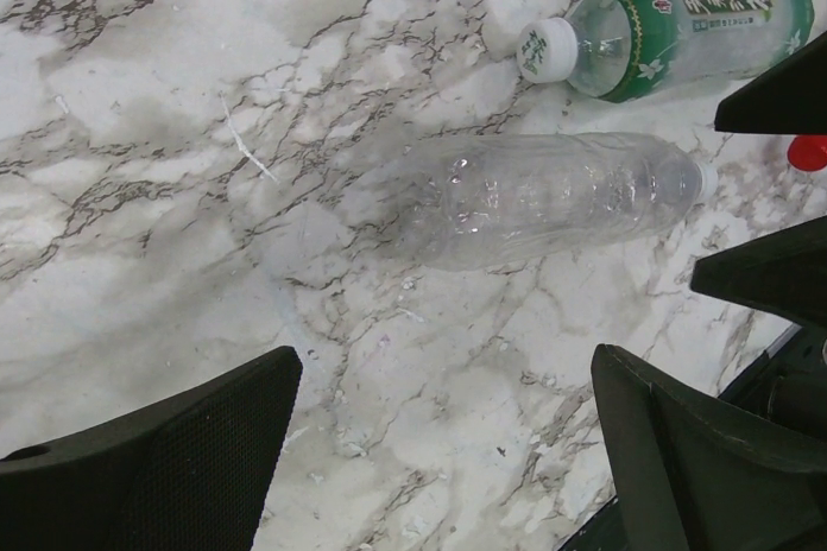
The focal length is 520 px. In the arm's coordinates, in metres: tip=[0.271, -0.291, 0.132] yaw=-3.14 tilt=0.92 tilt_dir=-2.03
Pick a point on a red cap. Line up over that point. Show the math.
Red cap: at (812, 151)
Spot straight below the gripper: (327, 311)
Offset right in the image ≈ 0.374 m
Offset up in the image ≈ 0.108 m
Image right, in the arm's axes = (cos(yaw), sin(yaw)) = (cos(-3.14), sin(-3.14)) = (-1.000, -0.002)
Image up, in the arm's axes = (-sin(yaw), cos(yaw)) = (0.002, -1.000)
Move = offset right * image right + offset up * image up = 0.374 * (-1.000, -0.002) + 0.108 * (0.002, -1.000) = (-0.374, -0.109) m
Goal = tip + move = (0.271, -0.291) + (-0.374, -0.109) = (-0.103, -0.400) m
Distance to move = sqrt((-0.374)^2 + (-0.109)^2) = 0.390 m
Already lined up (within 0.02 m)? 0.390 >= 0.02, so no
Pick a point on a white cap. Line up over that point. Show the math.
White cap: at (547, 44)
Spot straight below the gripper: (327, 311)
Offset right in the image ≈ 0.097 m
Offset up in the image ≈ 0.131 m
Image right, in the arm's axes = (cos(yaw), sin(yaw)) = (cos(-3.14), sin(-3.14)) = (-1.000, -0.002)
Image up, in the arm's axes = (-sin(yaw), cos(yaw)) = (0.002, -1.000)
Move = offset right * image right + offset up * image up = 0.097 * (-1.000, -0.002) + 0.131 * (0.002, -1.000) = (-0.097, -0.131) m
Goal = tip + move = (0.271, -0.291) + (-0.097, -0.131) = (0.174, -0.422) m
Distance to move = sqrt((-0.097)^2 + (-0.131)^2) = 0.163 m
Already lined up (within 0.02 m)? 0.163 >= 0.02, so no
